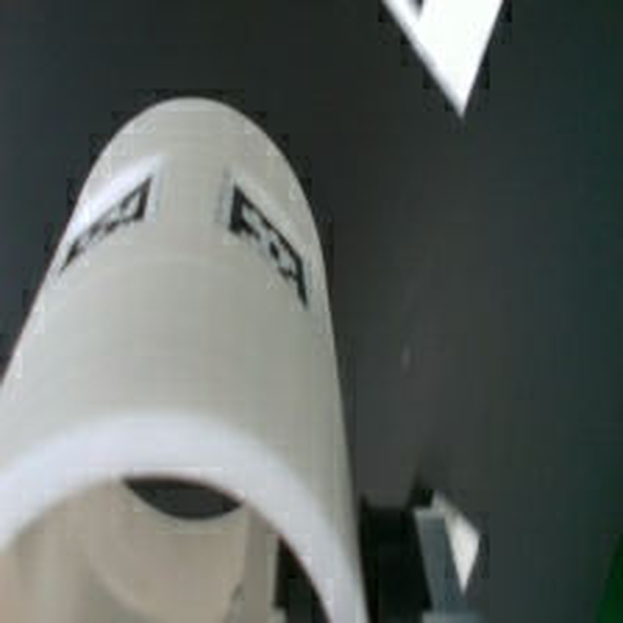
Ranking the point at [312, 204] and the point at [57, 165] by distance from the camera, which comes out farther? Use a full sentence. Given the point at [312, 204] and the point at [57, 165], the farther one from the lens is the point at [312, 204].
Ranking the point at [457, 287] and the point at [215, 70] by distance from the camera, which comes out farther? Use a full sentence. Given the point at [457, 287] and the point at [215, 70], the farther one from the lens is the point at [457, 287].
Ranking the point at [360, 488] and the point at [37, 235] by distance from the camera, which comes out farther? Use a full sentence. Given the point at [360, 488] and the point at [37, 235], the farther one from the lens is the point at [360, 488].
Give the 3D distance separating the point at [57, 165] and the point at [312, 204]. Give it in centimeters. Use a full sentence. In the real scene, the point at [57, 165] and the point at [312, 204] are separated by 14.9 cm, point to point.
